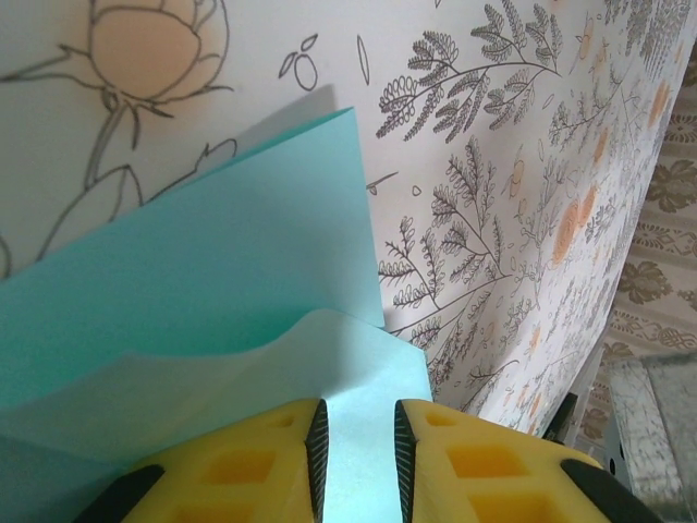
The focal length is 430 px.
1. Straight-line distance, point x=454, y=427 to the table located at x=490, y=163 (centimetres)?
8.9 cm
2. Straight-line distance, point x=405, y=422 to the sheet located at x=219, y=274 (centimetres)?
4.4 cm
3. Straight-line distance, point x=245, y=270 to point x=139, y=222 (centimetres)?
1.9 cm
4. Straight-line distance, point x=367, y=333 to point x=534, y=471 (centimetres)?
4.9 cm
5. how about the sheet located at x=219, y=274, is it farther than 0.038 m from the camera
Yep
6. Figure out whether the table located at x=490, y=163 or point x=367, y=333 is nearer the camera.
Point x=367, y=333
